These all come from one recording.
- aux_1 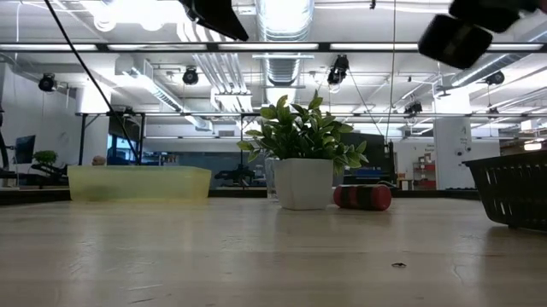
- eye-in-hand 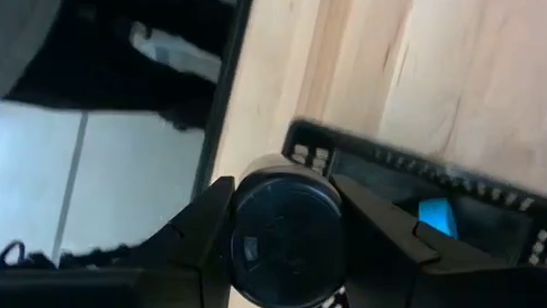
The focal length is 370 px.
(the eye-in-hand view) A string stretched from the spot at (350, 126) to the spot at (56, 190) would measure 176.0cm.
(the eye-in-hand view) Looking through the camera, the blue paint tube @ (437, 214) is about 21.3cm away.
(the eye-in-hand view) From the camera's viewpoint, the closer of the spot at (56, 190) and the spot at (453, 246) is the spot at (453, 246).
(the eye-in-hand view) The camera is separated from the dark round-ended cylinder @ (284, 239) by 8.1cm.
